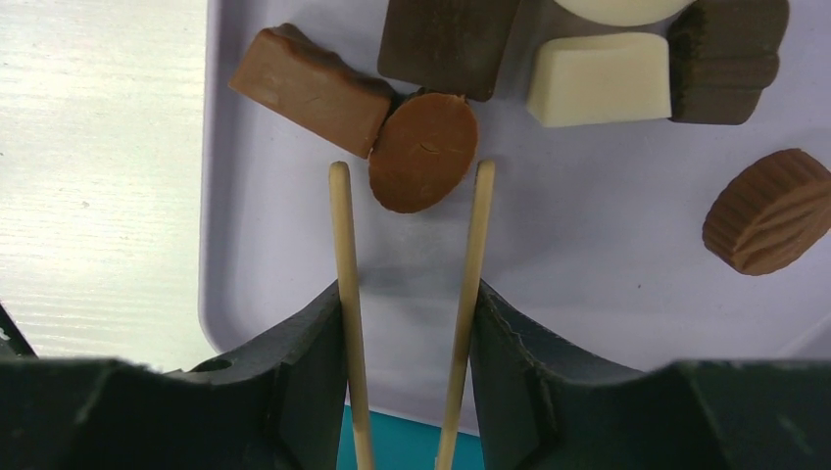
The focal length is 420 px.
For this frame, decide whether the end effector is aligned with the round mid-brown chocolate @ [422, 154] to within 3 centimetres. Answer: no
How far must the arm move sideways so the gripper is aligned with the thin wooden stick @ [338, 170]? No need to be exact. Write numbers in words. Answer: two centimetres to the left
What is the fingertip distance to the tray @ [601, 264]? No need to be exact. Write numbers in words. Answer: seven centimetres
